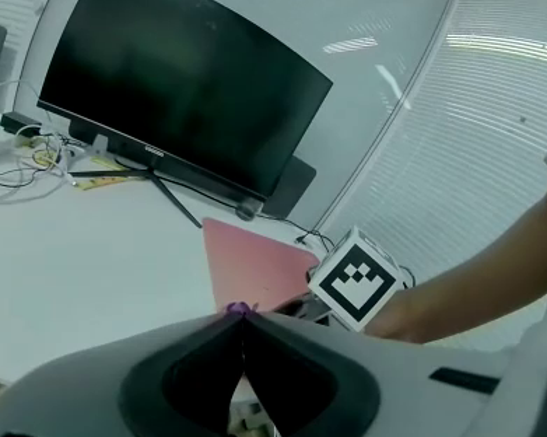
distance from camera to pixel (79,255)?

Looks like 22.0 cm.

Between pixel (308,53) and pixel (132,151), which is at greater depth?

My answer is pixel (308,53).

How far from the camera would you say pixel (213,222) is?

It's roughly 54.3 cm from the lens.

